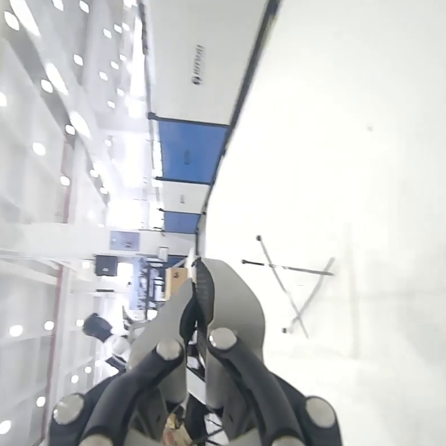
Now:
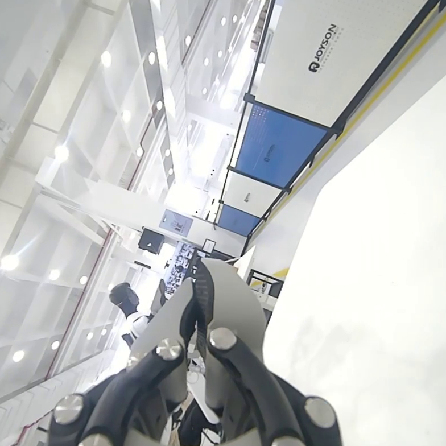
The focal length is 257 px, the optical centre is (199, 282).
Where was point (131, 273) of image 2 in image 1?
[96, 302]
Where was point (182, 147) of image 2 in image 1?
[106, 164]
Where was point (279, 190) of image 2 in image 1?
[207, 186]
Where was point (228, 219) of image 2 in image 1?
[172, 223]
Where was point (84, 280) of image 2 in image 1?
[50, 325]
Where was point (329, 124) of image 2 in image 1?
[227, 123]
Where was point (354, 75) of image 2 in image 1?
[230, 80]
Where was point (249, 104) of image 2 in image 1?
[154, 121]
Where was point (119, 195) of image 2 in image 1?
[58, 231]
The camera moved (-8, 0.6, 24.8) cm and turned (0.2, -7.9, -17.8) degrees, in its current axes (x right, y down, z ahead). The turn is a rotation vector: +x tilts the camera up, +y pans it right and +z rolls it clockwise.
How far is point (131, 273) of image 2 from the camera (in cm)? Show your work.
In image 1: (96, 302)
Lens distortion: small
Corrected for the turn = (96, 302) rotated by (-0.2, 7.9, 17.8) degrees = (133, 276)
Parallax in y = 276 - 273 = 3 px, too small to triangulate
Depth by eye ~ 620.3 cm
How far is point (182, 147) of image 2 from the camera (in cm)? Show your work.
In image 1: (106, 164)
Lens distortion: small
Corrected for the turn = (106, 164) rotated by (-0.2, 7.9, 17.8) degrees = (182, 152)
Parallax in y = 152 - 147 = 5 px, too small to triangulate
Depth by eye ~ 604.2 cm
